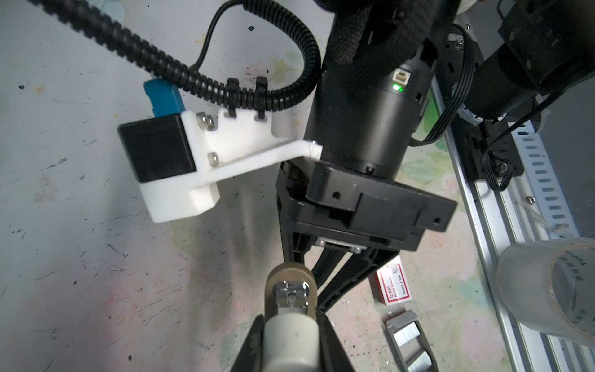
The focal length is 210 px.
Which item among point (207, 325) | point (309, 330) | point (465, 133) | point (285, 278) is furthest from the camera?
point (465, 133)

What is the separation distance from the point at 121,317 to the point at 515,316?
415mm

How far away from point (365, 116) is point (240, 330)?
213mm

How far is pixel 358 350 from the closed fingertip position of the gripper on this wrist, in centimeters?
16.6

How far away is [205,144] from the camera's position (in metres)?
0.106

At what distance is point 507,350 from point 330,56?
0.327 m

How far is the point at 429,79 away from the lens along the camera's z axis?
0.096 meters

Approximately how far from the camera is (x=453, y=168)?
10.77 inches

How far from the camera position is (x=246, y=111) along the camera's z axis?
0.365 ft

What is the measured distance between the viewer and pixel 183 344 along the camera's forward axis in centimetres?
20.6

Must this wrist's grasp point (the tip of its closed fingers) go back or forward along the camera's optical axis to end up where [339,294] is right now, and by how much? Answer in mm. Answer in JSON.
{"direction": "forward", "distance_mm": 39}

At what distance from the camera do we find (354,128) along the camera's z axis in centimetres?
9.7

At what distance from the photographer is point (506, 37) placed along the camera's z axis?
21.4 centimetres

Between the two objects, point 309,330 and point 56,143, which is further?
point 56,143

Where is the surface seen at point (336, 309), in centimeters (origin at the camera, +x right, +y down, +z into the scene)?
(5.0, 10.6, 22.2)

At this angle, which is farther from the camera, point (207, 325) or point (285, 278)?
point (207, 325)

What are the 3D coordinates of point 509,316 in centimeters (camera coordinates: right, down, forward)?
(24.8, 11.9, 23.4)

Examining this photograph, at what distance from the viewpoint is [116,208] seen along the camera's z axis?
23.2cm

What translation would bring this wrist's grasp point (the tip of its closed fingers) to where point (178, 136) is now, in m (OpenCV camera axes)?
(-0.051, -0.079, 0.002)

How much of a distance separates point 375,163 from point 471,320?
247 millimetres

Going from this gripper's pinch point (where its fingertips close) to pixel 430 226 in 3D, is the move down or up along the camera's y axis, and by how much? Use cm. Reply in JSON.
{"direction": "up", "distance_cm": 4.1}

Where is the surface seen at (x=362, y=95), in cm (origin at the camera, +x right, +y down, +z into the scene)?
(3.3, -4.5, 9.4)

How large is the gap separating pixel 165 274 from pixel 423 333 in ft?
0.896

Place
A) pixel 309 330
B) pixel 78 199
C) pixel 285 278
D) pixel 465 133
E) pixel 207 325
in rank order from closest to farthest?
pixel 309 330 < pixel 285 278 < pixel 207 325 < pixel 78 199 < pixel 465 133

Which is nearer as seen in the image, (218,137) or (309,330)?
(309,330)

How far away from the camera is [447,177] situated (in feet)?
0.871

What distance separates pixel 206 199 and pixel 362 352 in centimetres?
21.4
